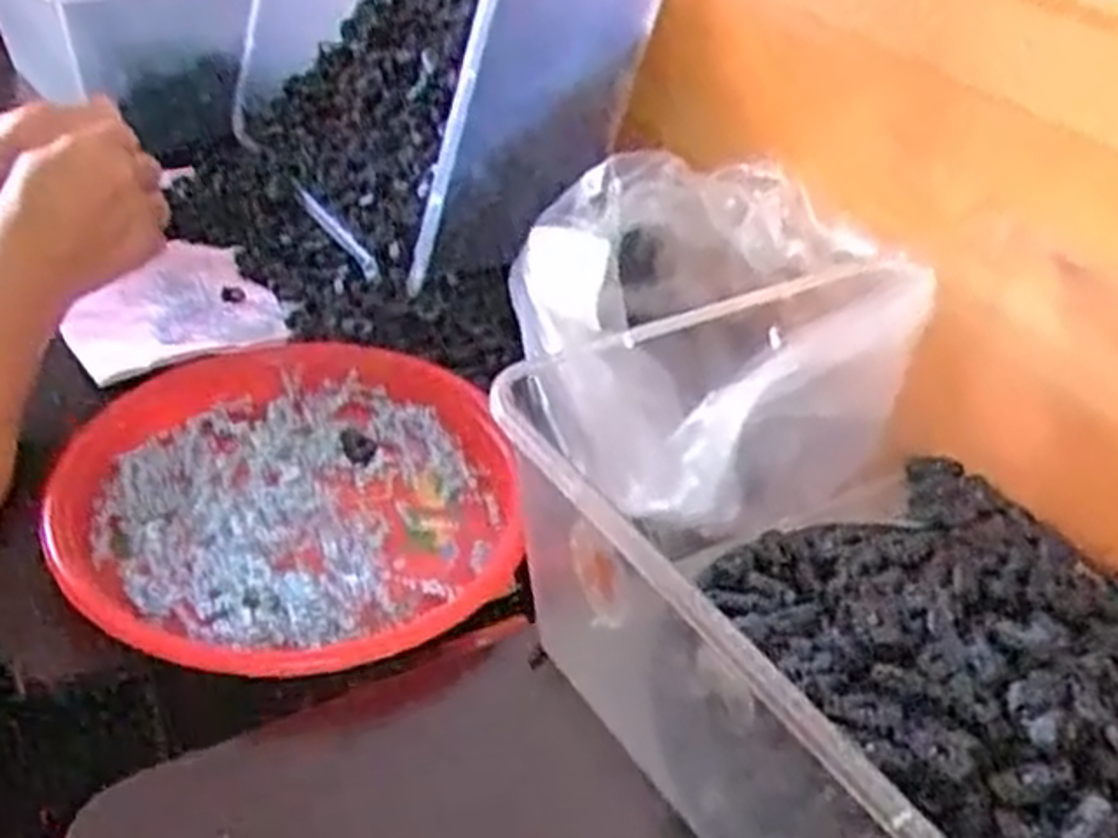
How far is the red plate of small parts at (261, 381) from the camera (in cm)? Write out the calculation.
Opposite edges: (38, 521), (522, 521)
Real span ≈ 24.6 cm
Span in pixels = 522 - 38 = 484 px
Focal length ≈ 1220 px
Depth = focal length * real span / span in pixels = 1220 * 24.6 / 484 = 62.0 cm
